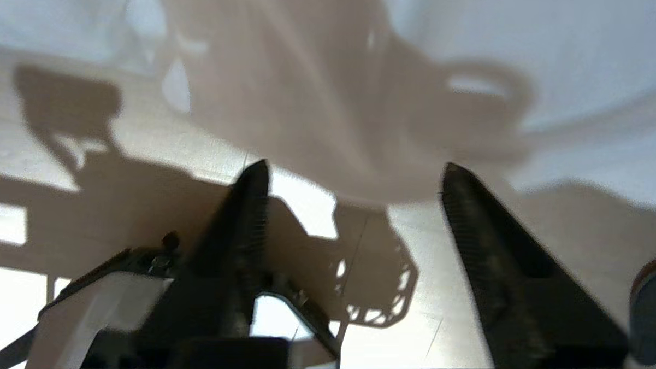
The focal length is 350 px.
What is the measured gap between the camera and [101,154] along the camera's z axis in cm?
71.5

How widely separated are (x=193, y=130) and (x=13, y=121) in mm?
345

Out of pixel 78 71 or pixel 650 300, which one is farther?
pixel 650 300

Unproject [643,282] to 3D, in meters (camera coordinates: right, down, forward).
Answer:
(0.730, 0.228, 0.799)

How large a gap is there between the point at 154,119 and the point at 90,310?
1.185 feet

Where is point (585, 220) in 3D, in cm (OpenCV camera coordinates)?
(56.7, 7.8, 76.2)

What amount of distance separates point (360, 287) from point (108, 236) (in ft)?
1.857

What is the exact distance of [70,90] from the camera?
0.678 meters

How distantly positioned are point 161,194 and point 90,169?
0.495 ft

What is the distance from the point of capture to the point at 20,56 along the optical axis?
646 mm

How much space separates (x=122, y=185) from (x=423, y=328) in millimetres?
748

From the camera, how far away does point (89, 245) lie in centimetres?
76.5

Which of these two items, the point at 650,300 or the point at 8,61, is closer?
the point at 8,61

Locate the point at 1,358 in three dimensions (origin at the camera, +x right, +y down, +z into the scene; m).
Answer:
(-0.509, 0.271, 0.550)

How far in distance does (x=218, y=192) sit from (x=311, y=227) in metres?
0.209

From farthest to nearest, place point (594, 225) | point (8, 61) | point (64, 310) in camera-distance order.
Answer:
point (594, 225)
point (8, 61)
point (64, 310)

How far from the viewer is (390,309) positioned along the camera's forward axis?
82.3 centimetres

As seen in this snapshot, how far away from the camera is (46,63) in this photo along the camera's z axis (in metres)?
0.656

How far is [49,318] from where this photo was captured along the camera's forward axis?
1.695 feet

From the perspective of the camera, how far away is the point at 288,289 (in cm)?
54.6

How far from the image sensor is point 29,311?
0.798 metres

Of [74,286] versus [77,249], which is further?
[77,249]

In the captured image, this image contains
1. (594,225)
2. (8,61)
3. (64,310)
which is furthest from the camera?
(594,225)
